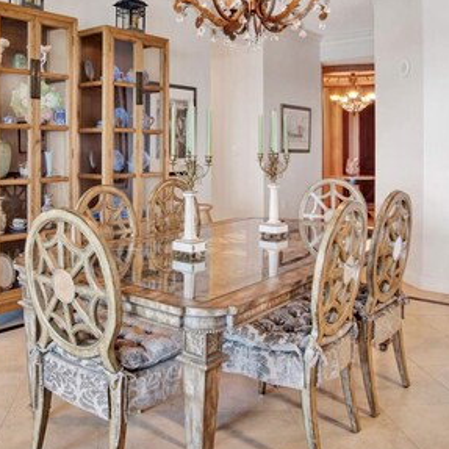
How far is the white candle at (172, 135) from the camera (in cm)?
244.3
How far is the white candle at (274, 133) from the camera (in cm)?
272.1
